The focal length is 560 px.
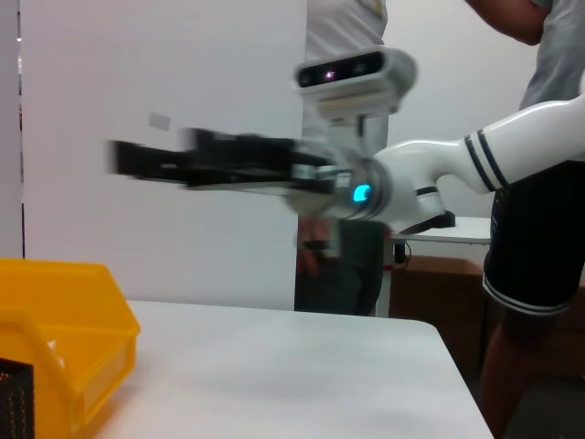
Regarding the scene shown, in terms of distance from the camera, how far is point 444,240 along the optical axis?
6.535ft

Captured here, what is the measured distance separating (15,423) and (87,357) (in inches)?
8.27

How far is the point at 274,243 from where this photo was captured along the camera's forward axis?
81.6 cm

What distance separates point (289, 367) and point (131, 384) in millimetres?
166

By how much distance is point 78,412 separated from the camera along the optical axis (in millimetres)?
406

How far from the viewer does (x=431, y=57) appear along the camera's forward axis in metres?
2.615

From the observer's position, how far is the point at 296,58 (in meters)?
0.772

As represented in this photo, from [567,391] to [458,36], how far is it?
1.633 m

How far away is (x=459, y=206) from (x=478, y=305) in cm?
50.5

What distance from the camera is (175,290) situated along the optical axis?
2.739ft

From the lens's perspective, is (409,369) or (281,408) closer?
(281,408)

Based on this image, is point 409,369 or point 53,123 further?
point 53,123

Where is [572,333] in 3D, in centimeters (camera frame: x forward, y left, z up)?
(240.9, -122.5, -47.7)

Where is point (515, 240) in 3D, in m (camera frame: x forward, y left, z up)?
(1.093, -0.445, -0.035)

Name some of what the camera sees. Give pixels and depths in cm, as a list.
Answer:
- pen holder (14,402): 30.8 cm
- person (539,182): 103.7 cm

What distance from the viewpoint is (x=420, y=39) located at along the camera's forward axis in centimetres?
260.4

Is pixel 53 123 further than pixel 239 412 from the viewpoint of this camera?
Yes

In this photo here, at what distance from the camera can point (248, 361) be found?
61.8cm
